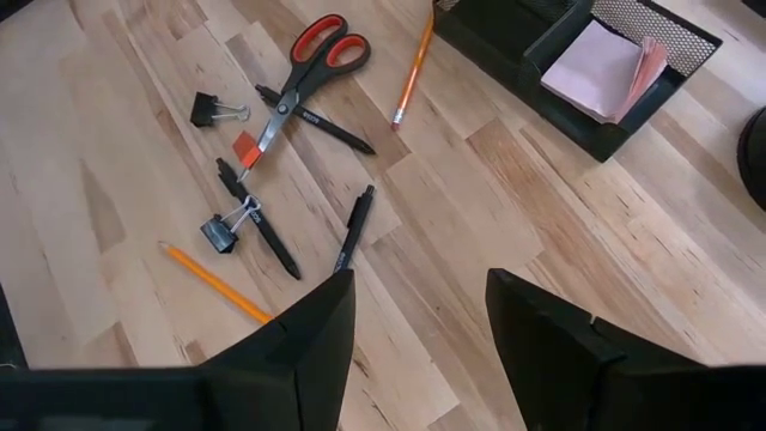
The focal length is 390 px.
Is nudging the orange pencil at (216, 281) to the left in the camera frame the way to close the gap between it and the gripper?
no

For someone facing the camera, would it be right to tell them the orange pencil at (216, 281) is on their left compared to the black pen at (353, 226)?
no

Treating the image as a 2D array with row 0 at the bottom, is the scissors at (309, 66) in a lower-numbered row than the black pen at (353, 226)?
no

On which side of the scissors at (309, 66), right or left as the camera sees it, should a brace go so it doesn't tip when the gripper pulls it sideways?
right

